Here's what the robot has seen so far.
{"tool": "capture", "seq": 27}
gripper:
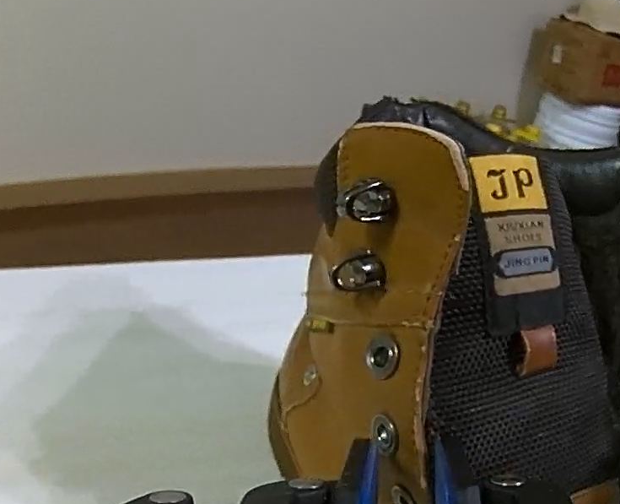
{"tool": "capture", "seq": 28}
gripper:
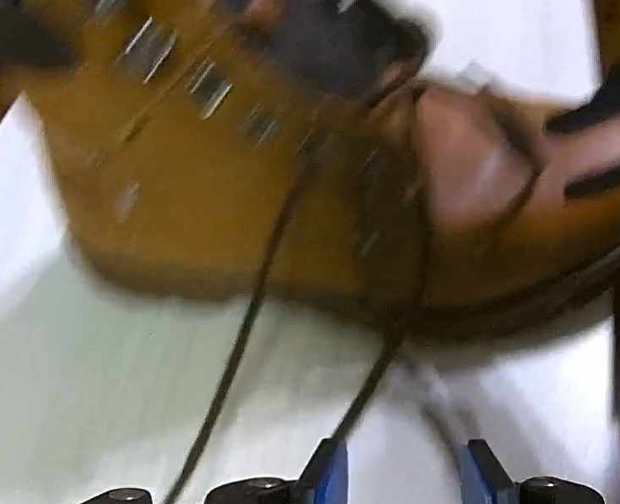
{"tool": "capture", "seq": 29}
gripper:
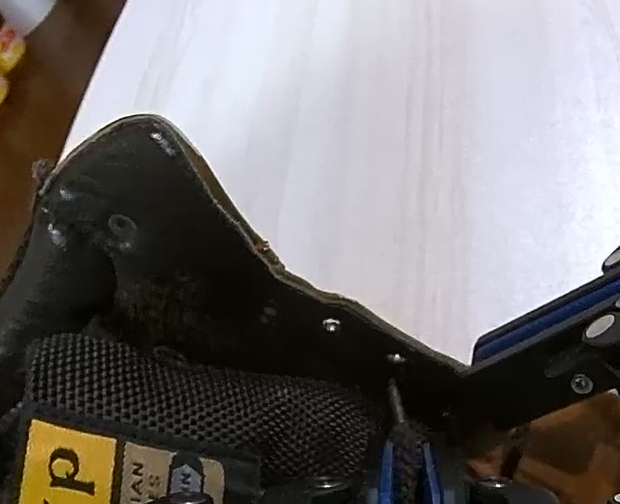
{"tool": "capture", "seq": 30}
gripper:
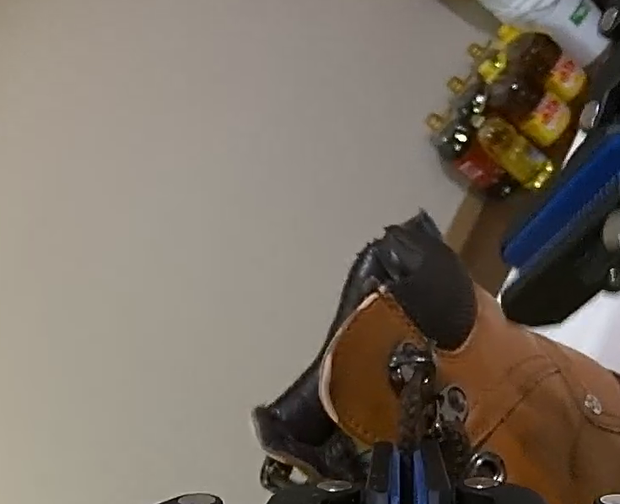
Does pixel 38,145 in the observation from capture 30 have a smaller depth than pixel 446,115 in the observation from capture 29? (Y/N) N
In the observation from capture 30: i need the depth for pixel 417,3 208.1cm
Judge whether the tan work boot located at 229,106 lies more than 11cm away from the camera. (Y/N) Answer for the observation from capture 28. Y
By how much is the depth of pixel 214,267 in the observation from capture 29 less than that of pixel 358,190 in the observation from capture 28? 7.6cm
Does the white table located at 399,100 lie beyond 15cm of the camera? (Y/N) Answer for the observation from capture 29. Y
